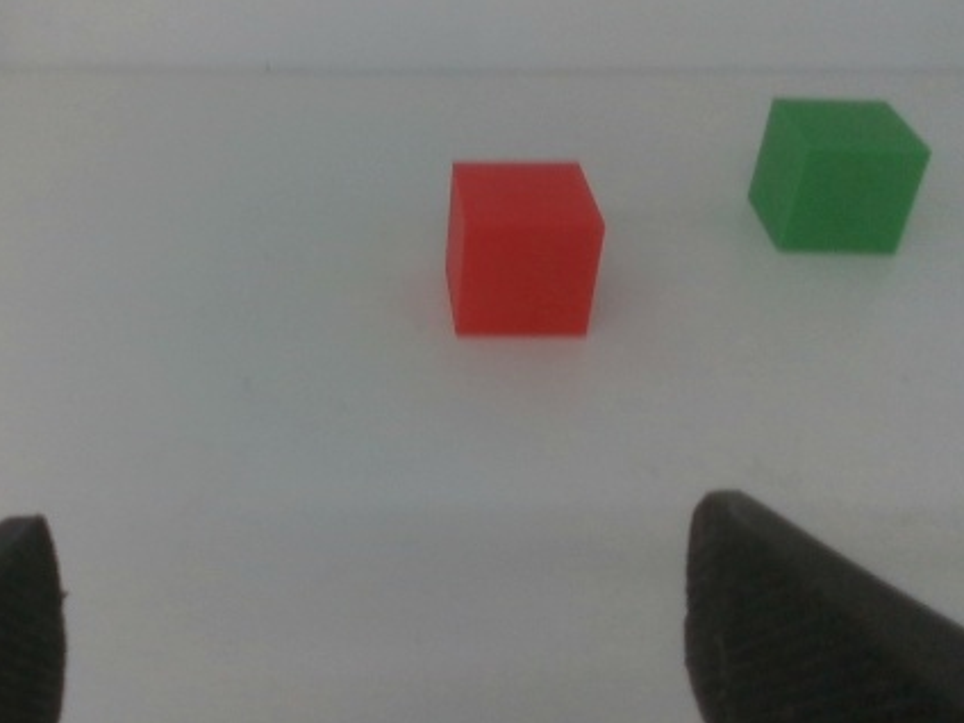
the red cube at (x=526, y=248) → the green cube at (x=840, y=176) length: 15.1cm
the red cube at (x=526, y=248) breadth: 5.5cm
